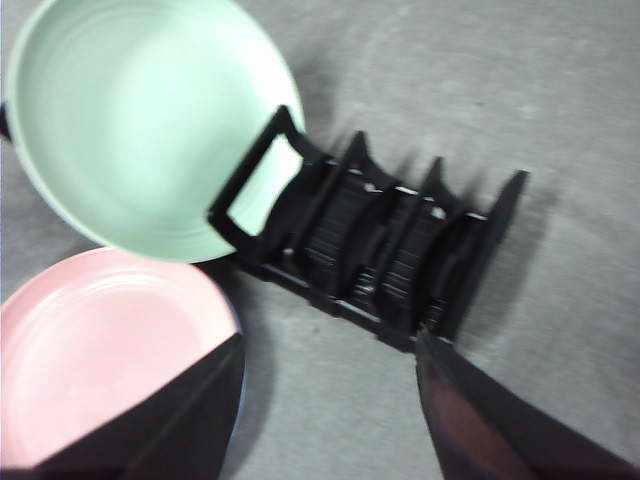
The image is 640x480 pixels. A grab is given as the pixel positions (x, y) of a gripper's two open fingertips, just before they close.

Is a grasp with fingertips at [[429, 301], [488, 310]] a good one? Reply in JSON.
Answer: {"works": true}

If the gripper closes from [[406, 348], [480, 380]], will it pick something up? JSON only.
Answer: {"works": false, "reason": "off_balance"}

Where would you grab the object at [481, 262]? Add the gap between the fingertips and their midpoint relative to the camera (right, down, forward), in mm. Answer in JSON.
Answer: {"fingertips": [[447, 254], [505, 279]], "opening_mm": 37, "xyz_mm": [93, 18, 284]}

